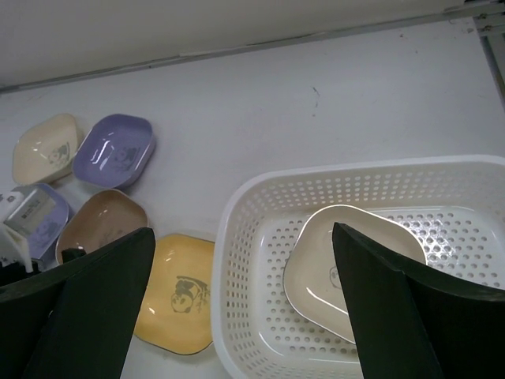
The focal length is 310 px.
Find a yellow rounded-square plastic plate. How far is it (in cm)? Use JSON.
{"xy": [174, 316], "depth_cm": 42.7}
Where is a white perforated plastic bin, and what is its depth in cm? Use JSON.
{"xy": [447, 199], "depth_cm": 38.6}
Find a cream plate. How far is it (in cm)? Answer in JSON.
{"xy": [312, 288], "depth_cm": 38.7}
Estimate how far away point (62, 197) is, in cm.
53.3
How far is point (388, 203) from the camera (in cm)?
40.5
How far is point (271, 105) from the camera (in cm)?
53.6
